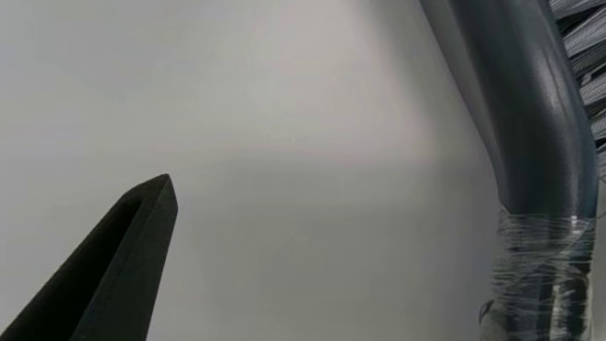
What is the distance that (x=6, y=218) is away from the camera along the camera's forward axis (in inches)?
6.41

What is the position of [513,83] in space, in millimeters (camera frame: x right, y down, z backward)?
(38, -16, -105)

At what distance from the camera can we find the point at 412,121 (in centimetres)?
14.4

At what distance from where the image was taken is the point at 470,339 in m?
0.134

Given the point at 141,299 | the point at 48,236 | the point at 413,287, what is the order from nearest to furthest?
the point at 141,299
the point at 413,287
the point at 48,236

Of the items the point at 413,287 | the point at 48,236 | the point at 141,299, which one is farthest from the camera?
the point at 48,236

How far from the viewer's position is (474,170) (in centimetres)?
13.8

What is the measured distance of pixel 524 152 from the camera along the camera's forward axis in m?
0.105

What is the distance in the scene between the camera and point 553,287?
0.100 meters

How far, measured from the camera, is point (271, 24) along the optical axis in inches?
6.08

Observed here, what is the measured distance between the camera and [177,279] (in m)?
0.151

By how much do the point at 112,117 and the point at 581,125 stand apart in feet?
0.374

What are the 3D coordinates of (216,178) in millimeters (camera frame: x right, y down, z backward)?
(-21, 2, -152)

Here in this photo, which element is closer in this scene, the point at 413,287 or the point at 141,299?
the point at 141,299

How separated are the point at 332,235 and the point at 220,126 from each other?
0.039 m

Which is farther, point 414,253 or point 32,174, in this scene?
point 32,174

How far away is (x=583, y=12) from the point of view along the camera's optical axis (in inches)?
4.43

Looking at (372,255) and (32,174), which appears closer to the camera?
(372,255)

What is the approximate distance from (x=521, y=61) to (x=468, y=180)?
0.040m

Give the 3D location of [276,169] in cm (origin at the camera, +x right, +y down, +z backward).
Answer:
(-0.6, 0.0, -14.9)

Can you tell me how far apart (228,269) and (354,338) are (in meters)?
0.036

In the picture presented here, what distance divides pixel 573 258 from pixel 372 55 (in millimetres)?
72

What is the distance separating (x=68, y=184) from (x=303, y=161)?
0.062 metres
